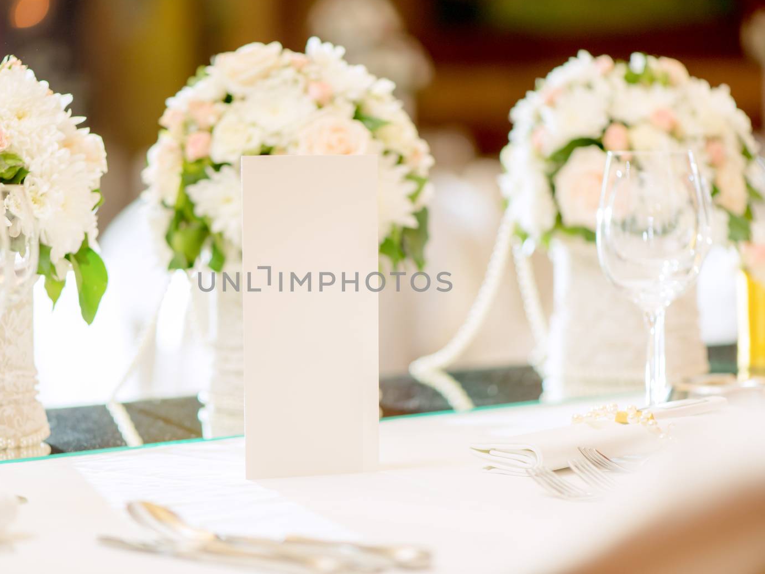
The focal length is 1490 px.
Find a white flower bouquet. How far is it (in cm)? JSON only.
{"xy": [280, 125], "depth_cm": 130.2}
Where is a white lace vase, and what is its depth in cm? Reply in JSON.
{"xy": [221, 358], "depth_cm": 132.3}
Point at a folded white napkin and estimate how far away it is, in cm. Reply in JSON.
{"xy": [586, 435], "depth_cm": 103.8}
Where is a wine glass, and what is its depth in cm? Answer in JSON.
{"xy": [16, 293], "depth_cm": 99.0}
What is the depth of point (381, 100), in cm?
136.1
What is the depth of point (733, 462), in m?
0.76
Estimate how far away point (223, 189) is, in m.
1.31
